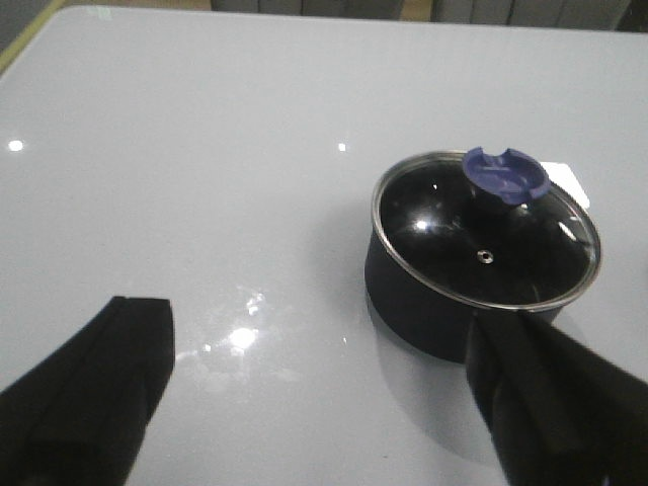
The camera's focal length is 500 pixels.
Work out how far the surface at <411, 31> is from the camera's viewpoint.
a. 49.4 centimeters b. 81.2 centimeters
b. 81.2 centimeters
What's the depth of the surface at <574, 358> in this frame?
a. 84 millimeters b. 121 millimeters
a. 84 millimeters
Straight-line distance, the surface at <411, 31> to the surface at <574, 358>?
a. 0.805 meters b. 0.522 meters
a. 0.805 meters
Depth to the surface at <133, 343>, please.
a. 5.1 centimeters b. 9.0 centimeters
b. 9.0 centimeters
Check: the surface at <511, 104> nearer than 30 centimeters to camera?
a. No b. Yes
a. No
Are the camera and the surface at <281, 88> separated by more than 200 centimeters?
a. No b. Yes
a. No
